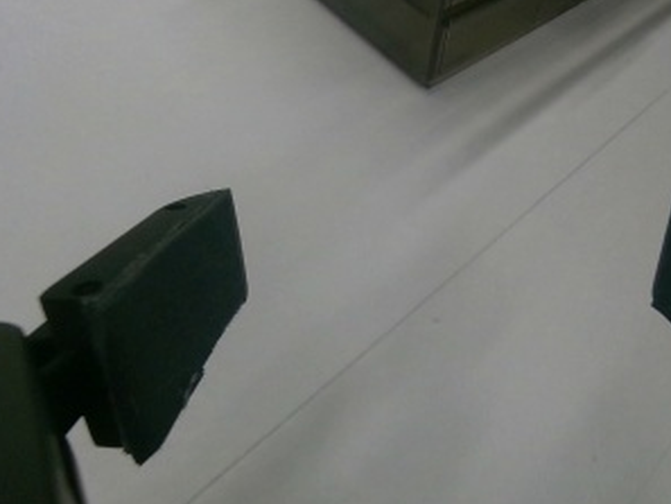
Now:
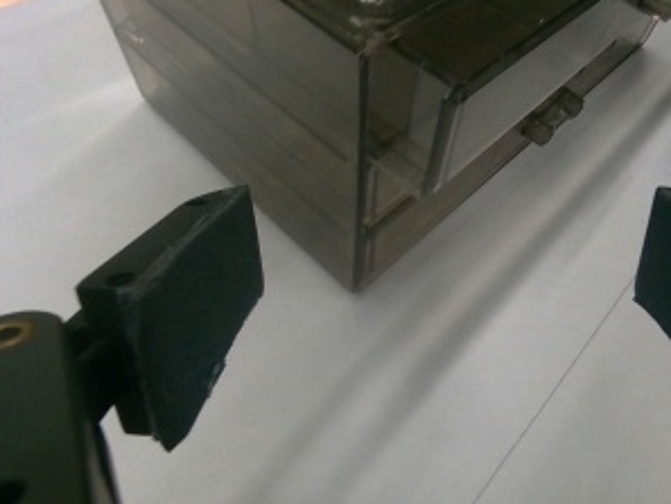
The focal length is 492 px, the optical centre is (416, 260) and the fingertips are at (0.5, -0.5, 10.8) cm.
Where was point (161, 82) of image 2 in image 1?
out of view
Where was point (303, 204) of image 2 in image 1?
[396, 1]
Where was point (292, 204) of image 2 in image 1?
[386, 1]
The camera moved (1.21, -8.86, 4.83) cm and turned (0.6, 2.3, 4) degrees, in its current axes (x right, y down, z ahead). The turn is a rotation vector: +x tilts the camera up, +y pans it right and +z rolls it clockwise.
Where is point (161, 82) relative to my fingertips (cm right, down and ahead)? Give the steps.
Match in image 1: out of view, so can't triangulate
Estimated depth ≈ 18.3 cm
Right of the camera = (x - centre x) · depth / focal length = (161 - 416) · 18.3 / 492 = -9.5 cm
Down from the camera = (y - centre y) · depth / focal length = (82 - 260) · 18.3 / 492 = -6.6 cm
From the fingertips = (right, down, depth) - fingertips = (-9.5, -6.6, 18.3) - (0.5, -0.5, 10.8) = (-10.0, -6.1, 7.5) cm
Between the fingers? no
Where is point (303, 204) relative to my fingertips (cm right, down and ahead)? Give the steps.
Match in image 1: (396, 1)
Lens distortion: small
Corrected for the turn = (396, 1) rotated by (-0.6, -2.3, -4) degrees = (359, 9)
Parallax in y = 9 - 204 = -195 px
Pixels from centre = 9 - 260 = -251 px
Depth = (focal length · move down - pixels from centre · move ahead) / parallax = (492 · (-8.86) - (-251) · 4.83) / (-195) = (-4359.12 - (-1212.33)) / (-195) = -3146.79 / (-195) = 16.1 cm
Right of the camera = (x - centre x) · depth / focal length = (303 - 416) · 16.1 / 492 = -3.7 cm
Down from the camera = (y - centre y) · depth / focal length = (204 - 260) · 16.1 / 492 = -1.8 cm
From the fingertips = (right, down, depth) - fingertips = (-3.7, -1.8, 16.1) - (0.5, -0.5, 10.8) = (-4.2, -1.3, 5.3) cm
Between the fingers? no
